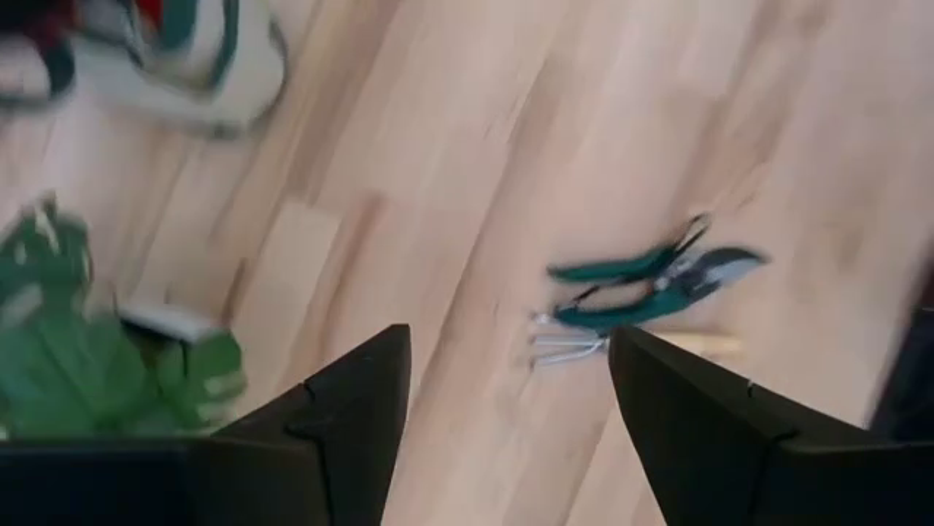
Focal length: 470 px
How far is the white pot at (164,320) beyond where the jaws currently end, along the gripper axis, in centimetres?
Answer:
14.7 cm along the approach axis.
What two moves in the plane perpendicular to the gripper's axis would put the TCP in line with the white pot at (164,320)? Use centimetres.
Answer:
Shift 18.8 cm left and 6.6 cm down.
